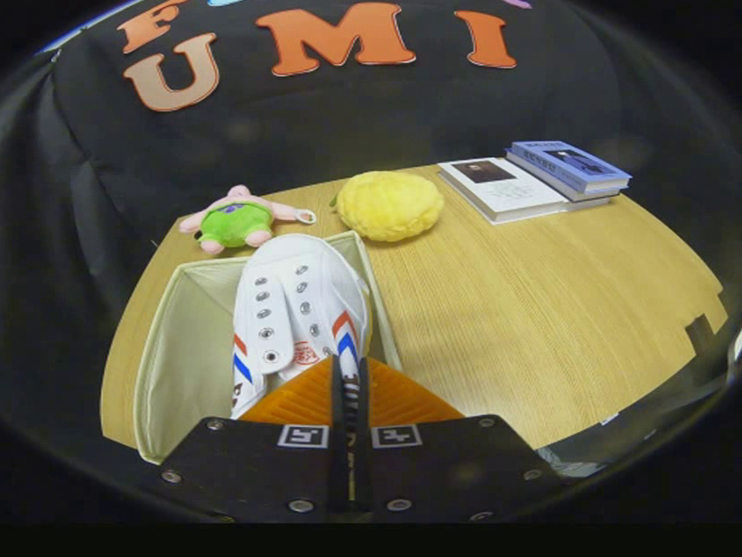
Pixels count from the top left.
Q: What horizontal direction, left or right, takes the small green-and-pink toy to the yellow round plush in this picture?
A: right
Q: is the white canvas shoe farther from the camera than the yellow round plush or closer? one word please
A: closer
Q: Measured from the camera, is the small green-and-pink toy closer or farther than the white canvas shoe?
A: farther
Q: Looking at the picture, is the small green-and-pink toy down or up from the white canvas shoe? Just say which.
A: up
